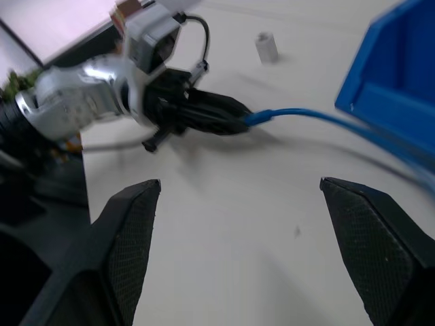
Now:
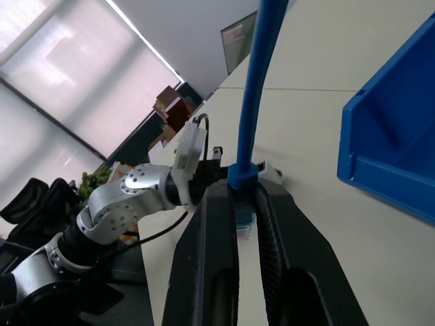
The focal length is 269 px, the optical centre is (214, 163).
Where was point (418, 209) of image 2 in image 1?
[420, 144]
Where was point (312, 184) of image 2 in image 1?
[291, 116]
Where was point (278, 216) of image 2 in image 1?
on the gripper
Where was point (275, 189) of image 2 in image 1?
on the gripper
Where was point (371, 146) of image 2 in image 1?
[380, 78]
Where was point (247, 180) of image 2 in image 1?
on the gripper
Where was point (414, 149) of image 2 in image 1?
[412, 95]
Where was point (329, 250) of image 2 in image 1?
on the gripper
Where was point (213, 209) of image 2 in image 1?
on the gripper
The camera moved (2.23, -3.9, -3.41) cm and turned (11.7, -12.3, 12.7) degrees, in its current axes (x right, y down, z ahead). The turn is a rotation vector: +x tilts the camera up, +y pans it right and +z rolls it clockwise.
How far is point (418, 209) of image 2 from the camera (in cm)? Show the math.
Same point in image 1: (420, 144)
Lens distortion: small
Corrected for the turn = (420, 144) rotated by (-11.7, 12.3, -12.7) degrees = (522, 139)
Disparity in x = 522 - 418 = 104 px
Pixels from centre = 522 - 214 = 308 px
Depth = (focal length * move right - pixels from centre * move ahead) / disparity = (269 * 2.23 - 308 * (-3.41)) / 104 = (599.87 - (-1050.28)) / 104 = 1650.15 / 104 = 15.9 cm
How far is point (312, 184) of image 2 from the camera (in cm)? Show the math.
Same point in image 1: (291, 116)
Lens distortion: small
Corrected for the turn = (291, 116) rotated by (-11.7, 12.3, -12.7) degrees = (348, 146)
Disparity in y = 146 - 184 = -38 px
Pixels from centre = 146 - 163 = -17 px
Depth = (focal length * move down - pixels from centre * move ahead) / disparity = (269 * (-3.9) - (-17) * (-3.41)) / (-38) = (-1049.1 - 57.97) / (-38) = -1107.07 / (-38) = 29.1 cm
